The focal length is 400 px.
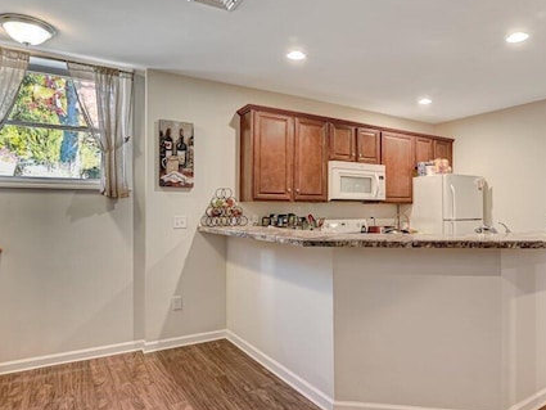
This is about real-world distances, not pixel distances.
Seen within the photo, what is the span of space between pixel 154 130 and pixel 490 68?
3111mm

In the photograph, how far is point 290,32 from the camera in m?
2.93

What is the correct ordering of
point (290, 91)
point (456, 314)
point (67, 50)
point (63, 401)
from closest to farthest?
point (456, 314) < point (63, 401) < point (67, 50) < point (290, 91)

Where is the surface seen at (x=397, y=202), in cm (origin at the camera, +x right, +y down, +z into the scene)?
(165, -4, 509)

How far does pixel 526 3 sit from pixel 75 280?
3.97 meters

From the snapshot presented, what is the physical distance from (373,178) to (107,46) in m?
3.04

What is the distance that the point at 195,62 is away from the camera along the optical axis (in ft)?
11.7

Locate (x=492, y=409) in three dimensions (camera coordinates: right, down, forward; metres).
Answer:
(1.25, 1.16, 2.14)

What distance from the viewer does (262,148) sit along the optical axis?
13.1 feet

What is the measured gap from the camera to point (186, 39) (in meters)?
3.11

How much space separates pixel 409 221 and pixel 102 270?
3699 mm

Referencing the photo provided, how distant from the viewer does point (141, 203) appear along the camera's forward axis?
382 cm

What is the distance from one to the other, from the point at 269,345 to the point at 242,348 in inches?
21.6

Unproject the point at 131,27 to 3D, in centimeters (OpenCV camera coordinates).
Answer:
(-98, -126, 296)

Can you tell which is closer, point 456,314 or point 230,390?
point 456,314

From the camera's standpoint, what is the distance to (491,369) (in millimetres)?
2141

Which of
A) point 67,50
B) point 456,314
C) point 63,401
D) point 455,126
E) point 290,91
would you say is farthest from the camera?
point 455,126

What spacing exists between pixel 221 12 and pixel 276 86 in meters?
1.58

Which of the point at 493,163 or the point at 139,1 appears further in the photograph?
the point at 493,163

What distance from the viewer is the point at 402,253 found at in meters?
2.29

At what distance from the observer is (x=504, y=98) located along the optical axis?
14.1ft

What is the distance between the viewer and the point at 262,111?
13.1ft

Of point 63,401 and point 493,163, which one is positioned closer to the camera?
point 63,401
